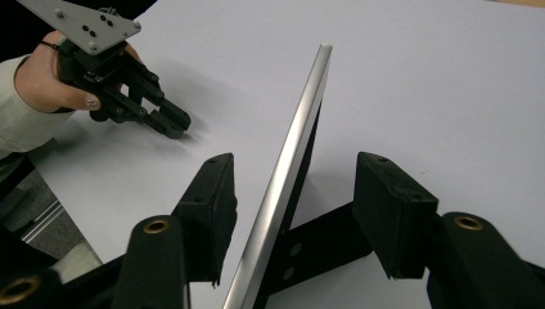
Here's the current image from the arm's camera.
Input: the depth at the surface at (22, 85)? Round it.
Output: Around 29 centimeters.
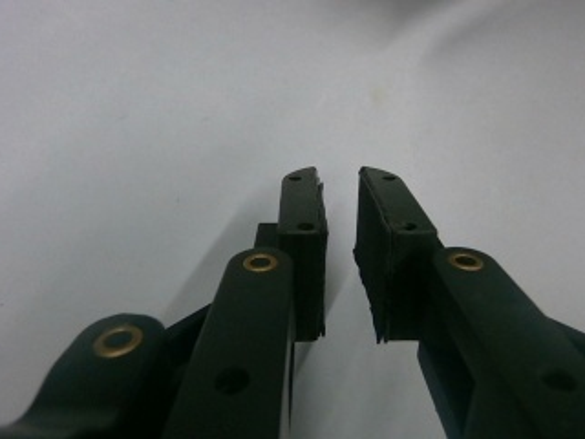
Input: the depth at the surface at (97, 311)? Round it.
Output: Around 10 centimeters.
